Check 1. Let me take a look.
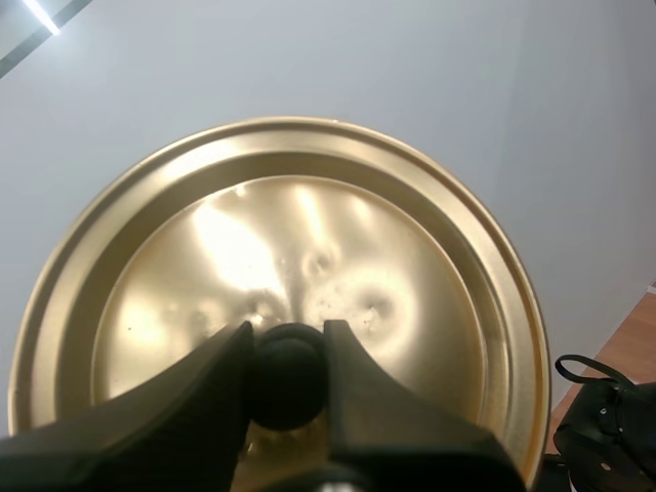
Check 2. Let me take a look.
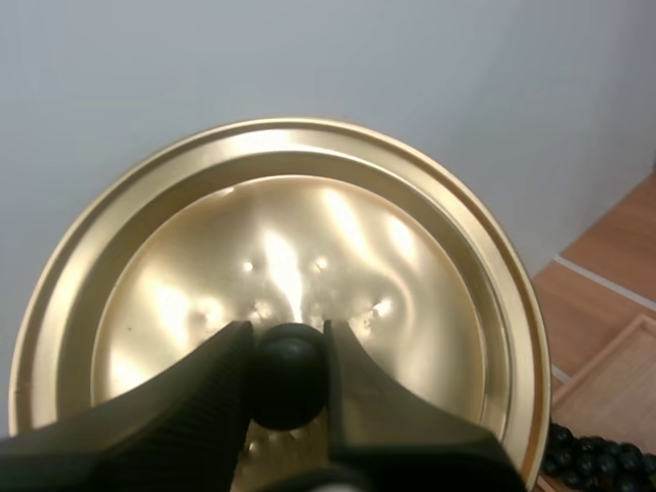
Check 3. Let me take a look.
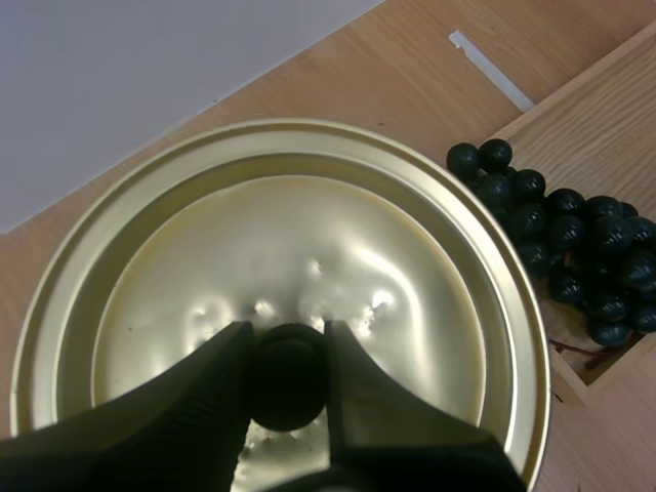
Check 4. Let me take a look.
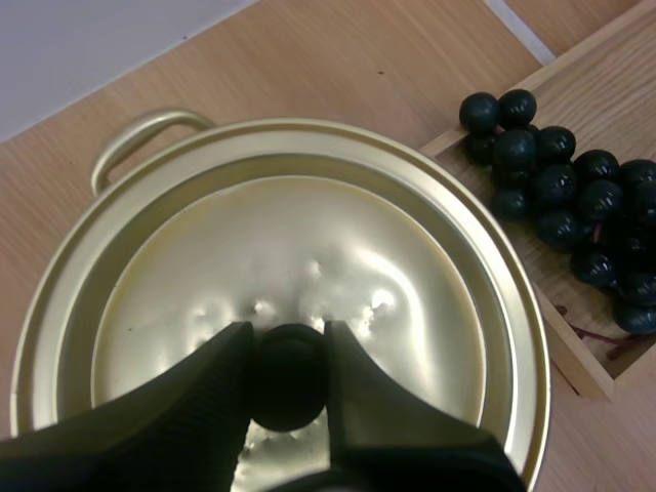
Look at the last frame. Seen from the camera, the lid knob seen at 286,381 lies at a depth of 0.117m.
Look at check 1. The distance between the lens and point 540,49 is 0.516m.
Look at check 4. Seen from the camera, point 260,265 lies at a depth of 0.149m.
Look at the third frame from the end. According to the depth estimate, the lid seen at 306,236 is 0.159m from the camera.
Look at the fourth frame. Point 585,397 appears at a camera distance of 0.215m.
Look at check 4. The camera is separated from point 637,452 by 0.214m.
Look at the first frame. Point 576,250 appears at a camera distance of 0.594m.
